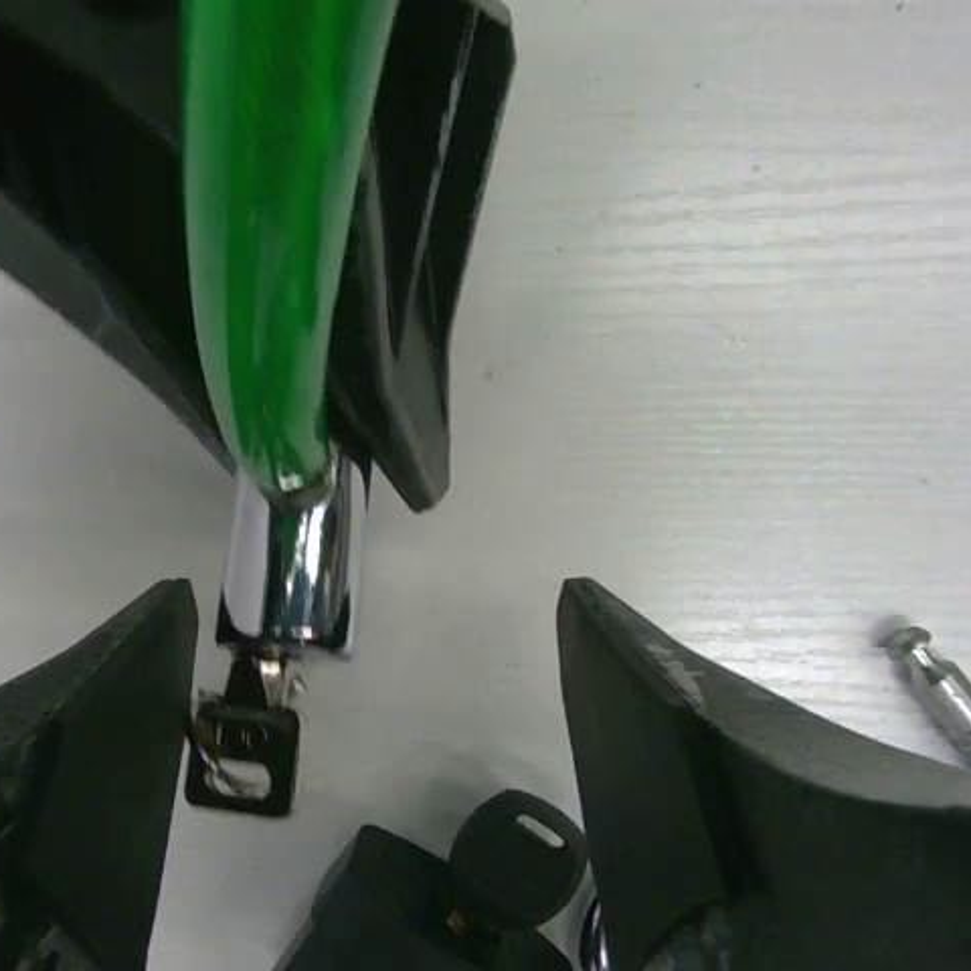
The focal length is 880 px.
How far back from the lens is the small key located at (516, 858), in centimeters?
18.1
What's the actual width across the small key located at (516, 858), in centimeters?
2.6
